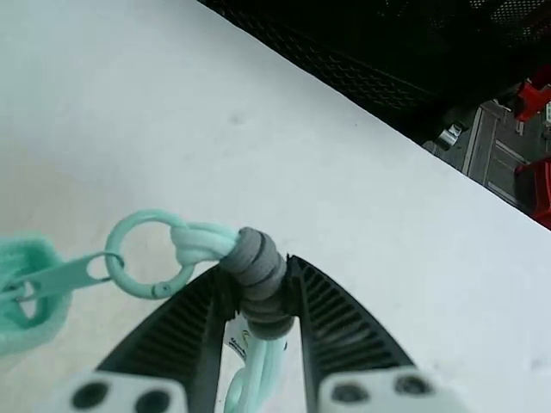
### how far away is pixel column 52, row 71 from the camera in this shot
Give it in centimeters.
About 32.4 centimeters

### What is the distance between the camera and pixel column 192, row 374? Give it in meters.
About 0.084 meters

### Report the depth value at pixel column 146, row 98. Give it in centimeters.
About 34.2 centimeters

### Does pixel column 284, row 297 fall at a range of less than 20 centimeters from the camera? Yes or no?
Yes

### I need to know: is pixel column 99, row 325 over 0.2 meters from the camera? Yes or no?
Yes

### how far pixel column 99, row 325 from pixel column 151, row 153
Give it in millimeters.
About 139 millimeters

